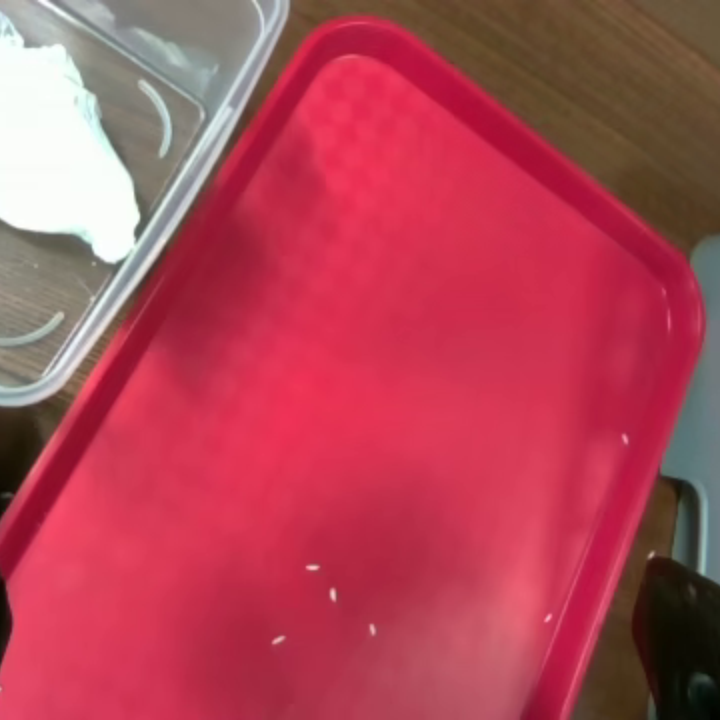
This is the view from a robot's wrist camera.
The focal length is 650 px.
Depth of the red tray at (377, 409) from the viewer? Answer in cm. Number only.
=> 33.9
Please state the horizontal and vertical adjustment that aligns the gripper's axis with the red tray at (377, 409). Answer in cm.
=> right 2.6, down 9.9
